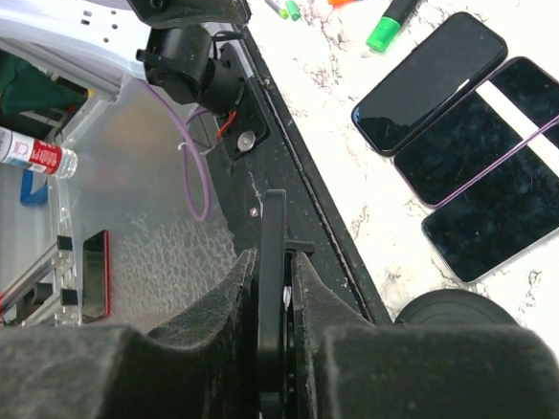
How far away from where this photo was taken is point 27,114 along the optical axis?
2.42 metres

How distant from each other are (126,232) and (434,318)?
517mm

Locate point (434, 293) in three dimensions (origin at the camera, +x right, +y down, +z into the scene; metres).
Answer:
(0.135, 0.073, 0.322)

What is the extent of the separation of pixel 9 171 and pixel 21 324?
2.33 m

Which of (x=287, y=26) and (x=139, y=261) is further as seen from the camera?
(x=139, y=261)

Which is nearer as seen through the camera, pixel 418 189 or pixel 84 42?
pixel 418 189

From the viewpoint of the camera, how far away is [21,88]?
2.05 m

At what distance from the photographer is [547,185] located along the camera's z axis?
0.947ft

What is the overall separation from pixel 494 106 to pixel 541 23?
0.283 ft

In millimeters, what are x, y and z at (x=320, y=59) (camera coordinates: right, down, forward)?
(52, -189, 472)

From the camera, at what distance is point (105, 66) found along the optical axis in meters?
0.75

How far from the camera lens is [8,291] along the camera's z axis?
846mm

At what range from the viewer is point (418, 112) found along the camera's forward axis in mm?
367

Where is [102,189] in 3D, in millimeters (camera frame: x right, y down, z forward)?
(-339, -38, 729)

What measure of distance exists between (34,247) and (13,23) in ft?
8.40

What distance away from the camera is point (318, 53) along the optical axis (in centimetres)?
47.7

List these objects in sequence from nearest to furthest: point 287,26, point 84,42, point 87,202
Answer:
point 84,42 < point 287,26 < point 87,202

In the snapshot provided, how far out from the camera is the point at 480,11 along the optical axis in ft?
1.18

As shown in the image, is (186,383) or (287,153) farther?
(287,153)

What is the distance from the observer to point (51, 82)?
7.137 ft

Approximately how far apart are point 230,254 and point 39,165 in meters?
0.52

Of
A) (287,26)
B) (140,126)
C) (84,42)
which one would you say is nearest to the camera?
(84,42)

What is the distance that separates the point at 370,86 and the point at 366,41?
52 millimetres
